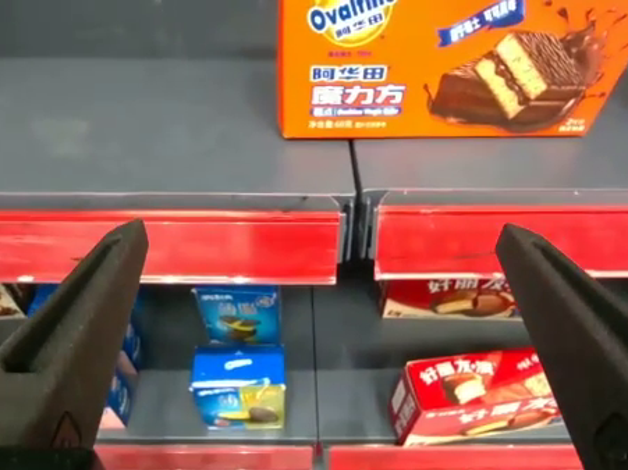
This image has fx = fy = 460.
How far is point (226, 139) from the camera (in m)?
0.262
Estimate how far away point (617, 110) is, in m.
0.278
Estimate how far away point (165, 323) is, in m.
0.666
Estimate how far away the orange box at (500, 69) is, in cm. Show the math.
Physical size ≈ 17.3 cm
Endpoints: (277, 69), (624, 69)
Size in pixels = 624 - 277 = 347 px
Distance from the camera = focal length · physical size / size in pixels = 460 · 17.3 / 347 = 22.9 cm
